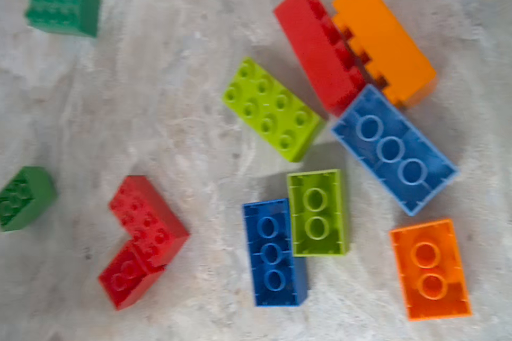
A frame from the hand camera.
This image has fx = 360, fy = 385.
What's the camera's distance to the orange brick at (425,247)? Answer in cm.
It's roughly 19.8 cm from the lens.
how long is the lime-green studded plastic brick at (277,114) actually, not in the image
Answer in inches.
It's about 2.6 in long.
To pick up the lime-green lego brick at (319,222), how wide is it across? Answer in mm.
Around 32 mm, I'd say.
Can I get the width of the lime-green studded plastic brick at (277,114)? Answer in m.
0.031 m
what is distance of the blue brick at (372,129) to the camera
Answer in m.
Looks like 0.202 m.
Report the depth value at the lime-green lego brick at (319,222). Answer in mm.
Looks like 221 mm.
